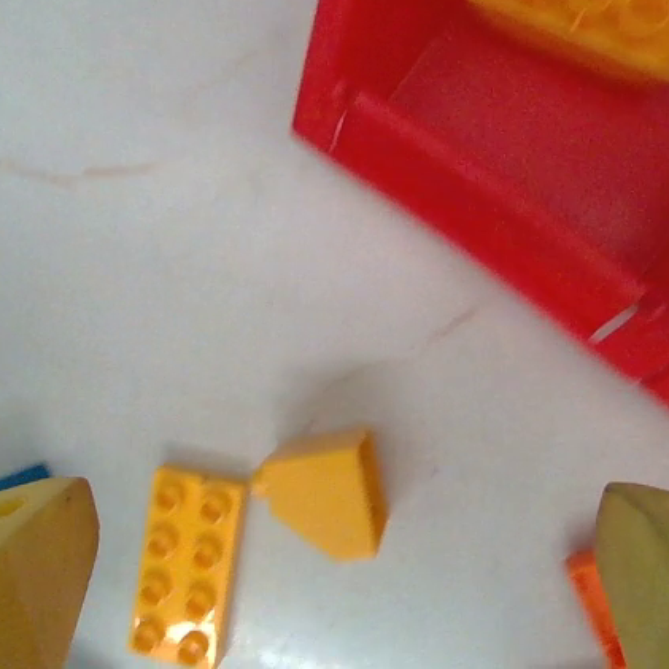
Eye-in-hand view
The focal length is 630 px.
- After going 17 centimeters forward, am I still short of the yellow plate @ x=186, y=561?
(A) Yes
(B) No
- (B) No
- In this wrist-cam shot, is the yellow plate @ x=186, y=561 on the left or the right side of the fingers?
(A) right
(B) left
- (B) left
- tcp to the yellow wedge @ x=326, y=491 along the approach axis, how far
(A) 3.5 centimeters
(B) 6.3 centimeters
(C) 20.4 centimeters
(D) 11.4 centimeters
- (B) 6.3 centimeters
